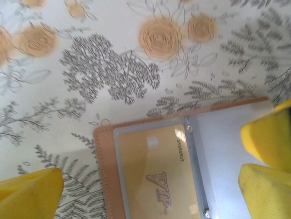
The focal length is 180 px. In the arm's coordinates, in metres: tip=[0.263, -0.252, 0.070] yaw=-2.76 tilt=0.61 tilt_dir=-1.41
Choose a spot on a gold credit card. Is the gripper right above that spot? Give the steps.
Gold credit card: at (150, 169)
Spot straight below the gripper: (140, 161)
Error right in the picture ~ 0.007 m
Error up in the picture ~ -0.006 m
Picture right, in the arm's axes = (cos(yaw), sin(yaw)) = (cos(-2.76), sin(-2.76)) = (-0.928, -0.372)
Picture up, in the arm's axes = (-sin(yaw), cos(yaw)) = (0.372, -0.928)
Move = error right * picture right + error up * picture up = 0.007 * (-0.928, -0.372) + (-0.006) * (0.372, -0.928) = (-0.009, 0.003) m
Goal = tip + move = (0.263, -0.252) + (-0.009, 0.003) = (0.254, -0.249) m
Length of the move = sqrt((-0.009)**2 + 0.003**2) = 0.009 m
Lined up (within 0.02 m)? 0.009 < 0.02, so yes
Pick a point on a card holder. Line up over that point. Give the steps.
Card holder: at (103, 173)
Spot straight below the gripper: (140, 161)
Error right in the picture ~ -0.029 m
Error up in the picture ~ -0.009 m
Picture right, in the arm's axes = (cos(yaw), sin(yaw)) = (cos(-2.76), sin(-2.76)) = (-0.928, -0.372)
Picture up, in the arm's axes = (-sin(yaw), cos(yaw)) = (0.372, -0.928)
Move = error right * picture right + error up * picture up = -0.029 * (-0.928, -0.372) + (-0.009) * (0.372, -0.928) = (0.024, 0.019) m
Goal = tip + move = (0.263, -0.252) + (0.024, 0.019) = (0.287, -0.233) m
Length of the move = sqrt(0.024**2 + 0.019**2) = 0.031 m
Lined up before the move (within 0.02 m)? 0.031 >= 0.02, so no
